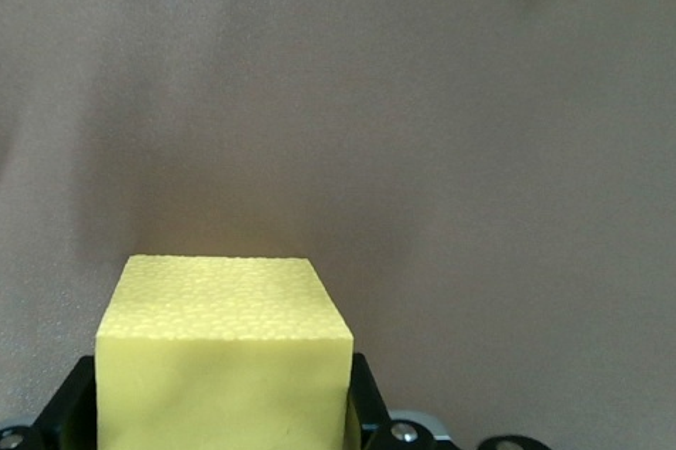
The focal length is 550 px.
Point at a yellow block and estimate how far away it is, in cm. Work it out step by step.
Pixel: (222, 354)
Edge pixels: (97, 384), (347, 384)
Apparent span = 347 − 97 = 250 px
True span ≈ 5.7 cm
Depth = focal length × true span ÷ apparent span = 550 × 5.7 ÷ 250 = 12.5 cm
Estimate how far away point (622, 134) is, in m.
0.189
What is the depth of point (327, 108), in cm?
17.9
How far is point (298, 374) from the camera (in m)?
0.127
